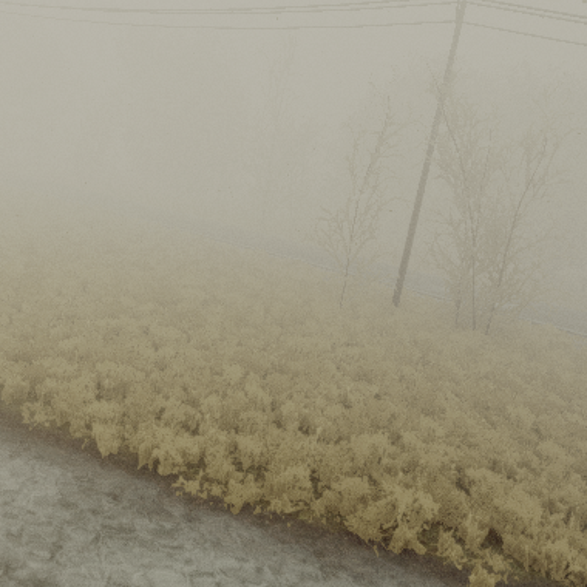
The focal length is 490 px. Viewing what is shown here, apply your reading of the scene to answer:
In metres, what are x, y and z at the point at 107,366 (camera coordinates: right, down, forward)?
(-3.74, 1.41, 9.91)

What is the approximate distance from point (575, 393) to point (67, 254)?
17.4 m

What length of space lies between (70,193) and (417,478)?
34710 mm

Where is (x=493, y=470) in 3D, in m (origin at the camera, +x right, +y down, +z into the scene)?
(3.87, 3.36, 10.44)

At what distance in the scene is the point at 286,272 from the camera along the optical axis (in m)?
23.4

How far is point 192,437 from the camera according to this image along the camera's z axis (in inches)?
343

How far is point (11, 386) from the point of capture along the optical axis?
8.99m

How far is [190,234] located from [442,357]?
729 inches

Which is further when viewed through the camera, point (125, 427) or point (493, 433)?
point (493, 433)

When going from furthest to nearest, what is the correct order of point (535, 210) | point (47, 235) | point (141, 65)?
point (141, 65) → point (535, 210) → point (47, 235)

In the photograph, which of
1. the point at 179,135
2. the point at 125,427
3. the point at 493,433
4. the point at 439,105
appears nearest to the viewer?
the point at 125,427

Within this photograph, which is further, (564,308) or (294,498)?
(564,308)

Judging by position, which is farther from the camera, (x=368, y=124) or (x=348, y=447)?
(x=368, y=124)

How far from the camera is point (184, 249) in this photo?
77.1ft

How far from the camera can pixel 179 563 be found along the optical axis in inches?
263

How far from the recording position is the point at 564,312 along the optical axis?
2785 centimetres

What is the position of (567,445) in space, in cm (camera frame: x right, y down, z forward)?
(585, 317, 1152)

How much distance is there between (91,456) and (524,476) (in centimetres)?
784

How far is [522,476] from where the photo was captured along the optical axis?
31.5 feet
